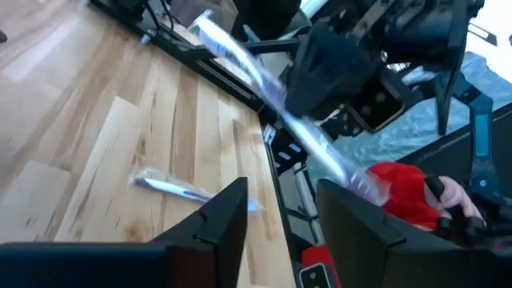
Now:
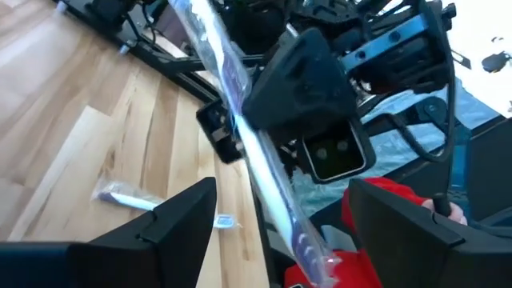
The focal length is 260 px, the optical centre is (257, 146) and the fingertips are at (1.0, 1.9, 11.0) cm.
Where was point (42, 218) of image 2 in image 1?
[88, 203]
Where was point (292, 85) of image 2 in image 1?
[316, 72]
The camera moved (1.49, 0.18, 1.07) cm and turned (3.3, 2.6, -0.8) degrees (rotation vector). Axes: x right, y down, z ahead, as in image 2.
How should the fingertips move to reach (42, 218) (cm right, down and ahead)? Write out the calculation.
In image 1: (88, 203)
Lens distortion: small
Corrected for the turn = (88, 203) rotated by (-3.3, -2.6, 0.8) degrees = (67, 218)
Disparity in x = 67 − 42 = 25 px
Pixels from centre = 67 − 257 = -190 px
Depth = (focal length × move right − pixels from centre × move ahead) ÷ disparity = (260 × 1.49 − (-190) × 1.07) ÷ 25 = (387.4 − (-203.3)) ÷ 25 = 590.7 ÷ 25 = 23.6 cm
Right of the camera ≈ -19.8 cm
Down from the camera ≈ 6.7 cm
From the fingertips = (right, down, depth) − fingertips = (-19.8, 6.7, 23.6) − (1.0, 1.9, 11.0) = (-20.8, 4.8, 12.6) cm
Between the fingers? no
